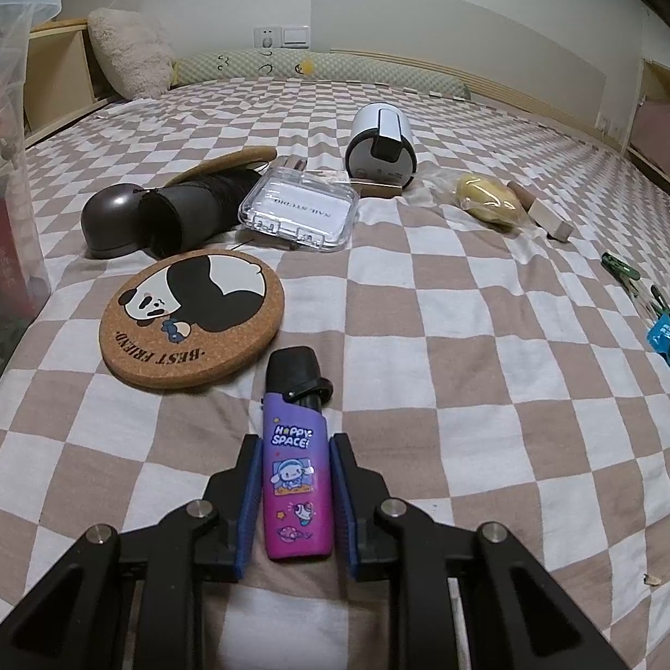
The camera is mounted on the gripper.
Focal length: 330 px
### What is the true 3D distance from the round cork panda coaster seen at column 188, row 320 to the purple lighter seen at column 297, row 492? Answer in a sentence.
A string stretched from the round cork panda coaster seen at column 188, row 320 to the purple lighter seen at column 297, row 492 would measure 0.09 metres.

### Along the viewing direction, how far away is the purple lighter? Answer in a sentence.
The distance between the lens and the purple lighter is 0.10 metres.

### Looking at the picture, what's the actual width of the purple lighter? Answer in a sentence.
Side to side, the width of the purple lighter is about 0.02 metres.

